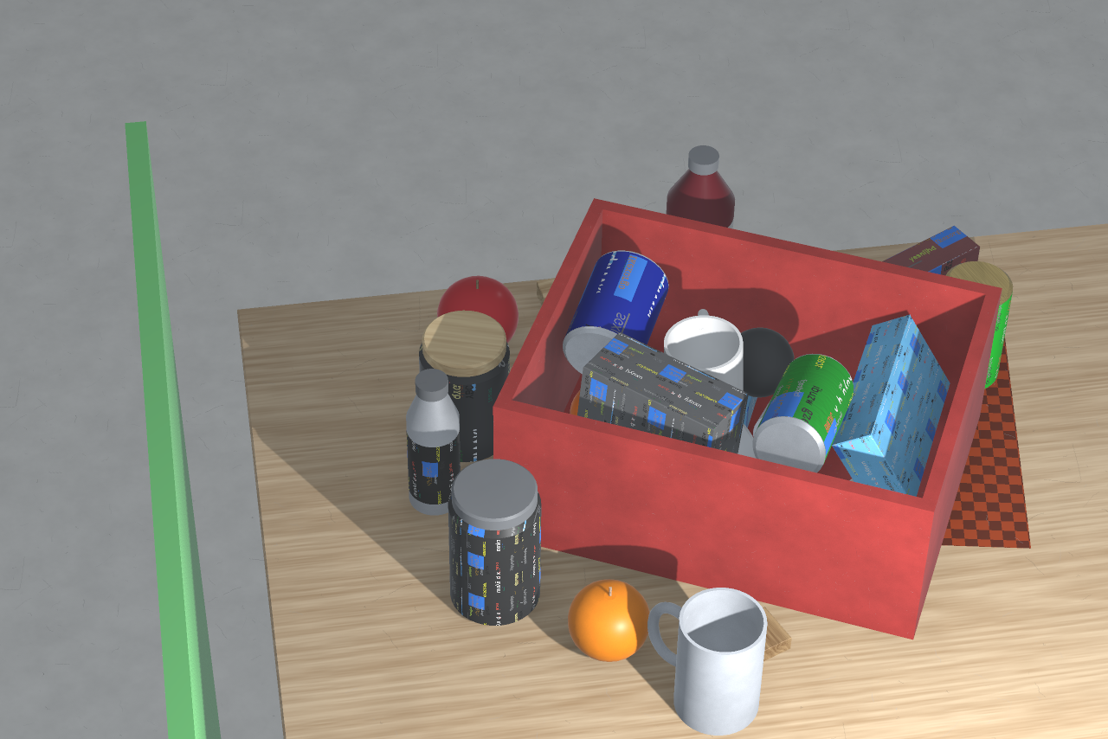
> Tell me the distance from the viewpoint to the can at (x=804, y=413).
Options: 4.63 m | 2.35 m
2.35 m
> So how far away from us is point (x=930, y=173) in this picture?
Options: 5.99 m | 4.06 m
4.06 m
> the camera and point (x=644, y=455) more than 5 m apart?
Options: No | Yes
No
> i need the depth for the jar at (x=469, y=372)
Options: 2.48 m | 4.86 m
2.48 m
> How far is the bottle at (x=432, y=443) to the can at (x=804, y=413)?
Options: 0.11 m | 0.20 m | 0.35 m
0.35 m
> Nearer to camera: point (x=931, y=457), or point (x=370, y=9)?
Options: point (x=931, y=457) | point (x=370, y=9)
point (x=931, y=457)
